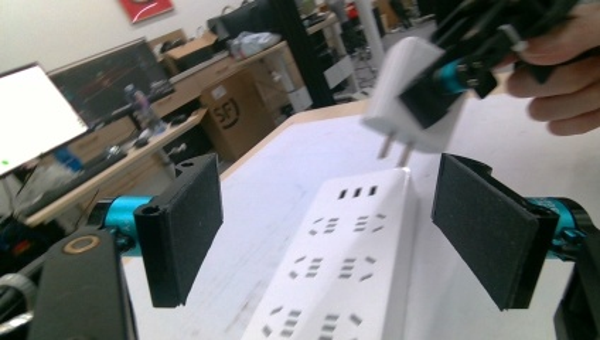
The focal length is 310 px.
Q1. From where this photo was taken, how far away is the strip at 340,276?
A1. 19.5 centimeters.

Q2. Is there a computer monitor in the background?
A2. Yes, on the left.

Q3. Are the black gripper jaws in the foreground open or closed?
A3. The jaws are open.

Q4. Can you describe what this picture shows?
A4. A white charger is held by a gripper above a white power strip on a table, with a second gripper's black jaws in the foreground and a cluttered workspace behind.

